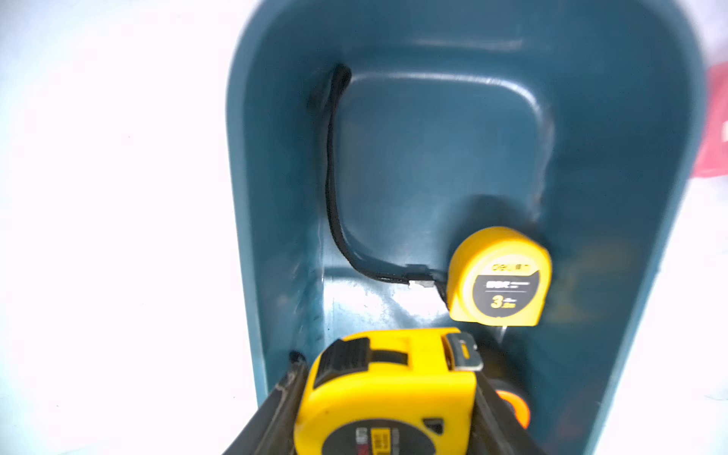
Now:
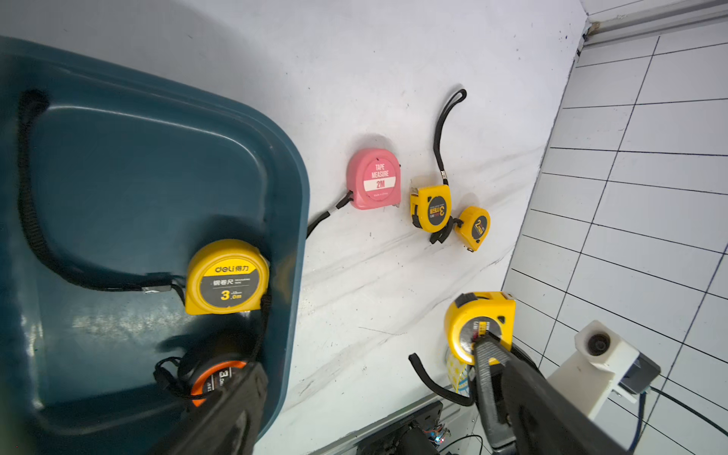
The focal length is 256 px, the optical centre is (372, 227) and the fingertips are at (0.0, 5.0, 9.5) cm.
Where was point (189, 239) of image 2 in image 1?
[448, 226]
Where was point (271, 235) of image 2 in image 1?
[552, 221]
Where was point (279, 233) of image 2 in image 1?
[576, 217]
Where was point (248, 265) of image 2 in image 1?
[530, 264]
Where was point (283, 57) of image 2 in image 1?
out of view
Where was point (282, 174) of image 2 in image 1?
[598, 120]
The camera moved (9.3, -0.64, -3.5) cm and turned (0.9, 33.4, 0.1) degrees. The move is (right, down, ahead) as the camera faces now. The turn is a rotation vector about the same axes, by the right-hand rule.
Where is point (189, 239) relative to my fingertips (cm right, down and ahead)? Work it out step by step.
Same point in image 1: (448, 226)
Lens distortion: small
Corrected for the turn = (448, 226) rotated by (-0.9, -33.4, -0.1) degrees = (294, 230)
Parallax in x = 294 - 189 = 105 px
Pixels from centre = 294 - 372 = -78 px
Depth = (focal length * move right - pixels from centre * move ahead) / parallax = (256 * 9.3 - (-78) * (-3.5)) / 105 = (2380.8 - 273) / 105 = 2107.8 / 105 = 20.1 cm
Right of the camera = (x - centre x) * depth / focal length = (189 - 372) * 20.1 / 256 = -14.4 cm
Down from the camera = (y - centre y) * depth / focal length = (239 - 227) * 20.1 / 256 = 0.9 cm
From the fingertips = (right, down, depth) - fingertips = (-14.4, 0.9, 20.1) - (0.0, 5.0, 9.5) = (-14.4, -4.1, 10.6) cm
Is that point where the fingertips would close? no
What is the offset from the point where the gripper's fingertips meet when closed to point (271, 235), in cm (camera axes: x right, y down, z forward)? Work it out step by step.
Same point in image 1: (552, 221)
Lens distortion: small
Corrected for the turn = (552, 221) rotated by (-0.9, -33.4, -0.1) degrees = (380, 226)
Parallax in x = 380 - 271 = 109 px
Pixels from centre = 380 - 372 = 8 px
Depth = (focal length * move right - pixels from centre * move ahead) / parallax = (256 * 9.3 - 8 * (-3.5)) / 109 = (2380.8 - (-28)) / 109 = 2408.8 / 109 = 22.1 cm
Right of the camera = (x - centre x) * depth / focal length = (271 - 372) * 22.1 / 256 = -8.7 cm
Down from the camera = (y - centre y) * depth / focal length = (235 - 227) * 22.1 / 256 = 0.7 cm
From the fingertips = (right, down, depth) - fingertips = (-8.7, 0.7, 22.1) - (0.0, 5.0, 9.5) = (-8.7, -4.3, 12.6) cm
Is that point where the fingertips would close? no
